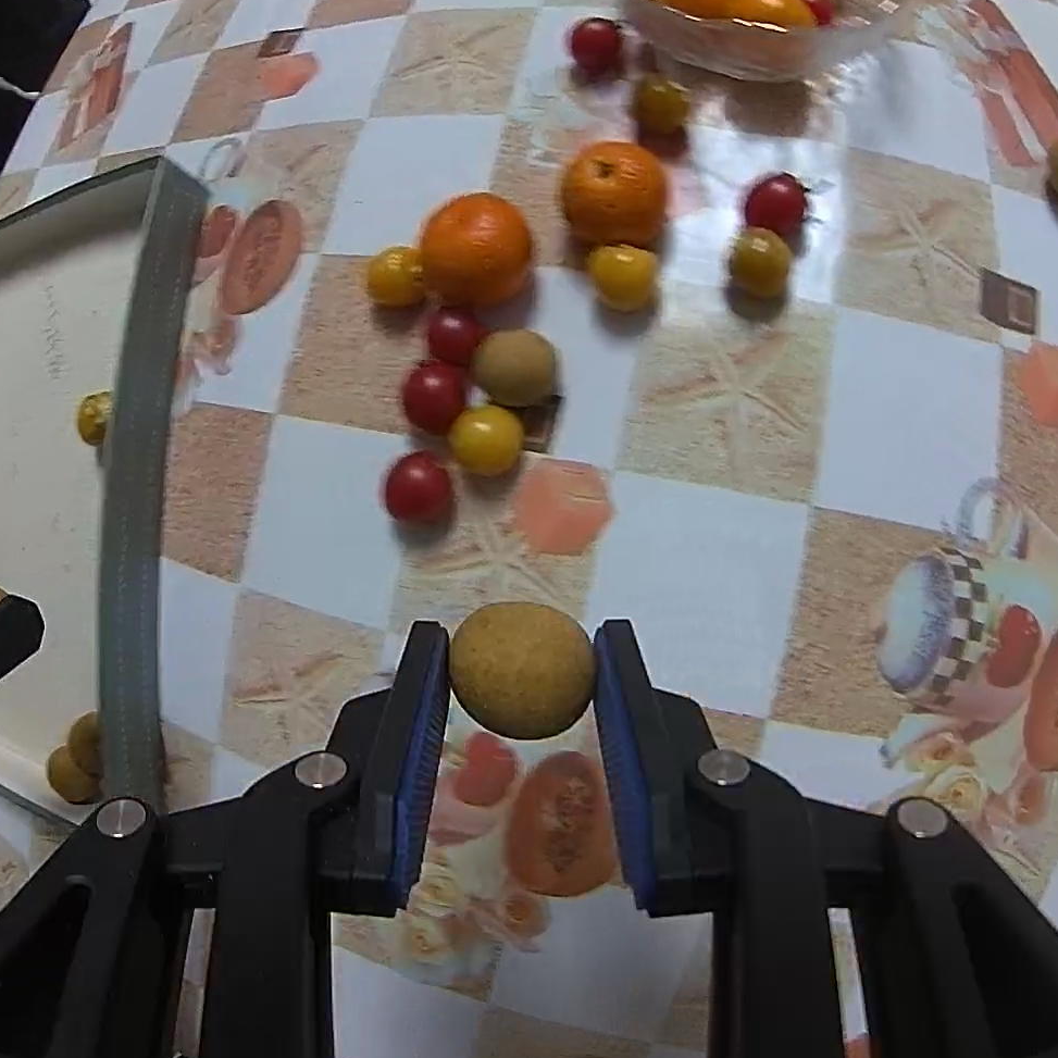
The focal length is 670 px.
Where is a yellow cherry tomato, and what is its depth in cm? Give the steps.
Location: (488, 433)
Endpoints: (449, 432), (521, 446)
Apparent span = √((521 − 449)² + (446 − 432)²) = 73 px
Physical span ≈ 2.2 cm
Distance from the camera = focal length × physical span / apparent span = 670 × 2.2 / 73 = 20.2 cm
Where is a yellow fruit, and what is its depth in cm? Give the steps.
Location: (621, 271)
Endpoints: (590, 278), (657, 278)
Apparent span = 657 − 590 = 67 px
Physical span ≈ 2.0 cm
Distance from the camera = focal length × physical span / apparent span = 670 × 2.0 / 67 = 20.0 cm
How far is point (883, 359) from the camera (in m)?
0.19
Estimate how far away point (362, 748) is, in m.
0.08
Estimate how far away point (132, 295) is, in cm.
22.5
